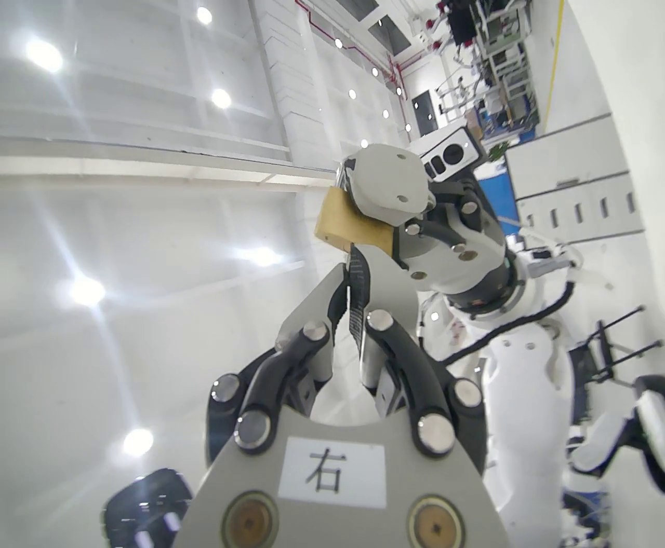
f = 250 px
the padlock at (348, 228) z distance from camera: 0.13 metres
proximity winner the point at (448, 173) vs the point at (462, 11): the point at (448, 173)
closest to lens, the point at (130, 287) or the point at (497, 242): the point at (497, 242)
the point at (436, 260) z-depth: 0.17 metres
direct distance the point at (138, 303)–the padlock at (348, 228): 3.81 metres
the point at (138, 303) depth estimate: 2.94 metres
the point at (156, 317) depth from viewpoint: 3.04 metres
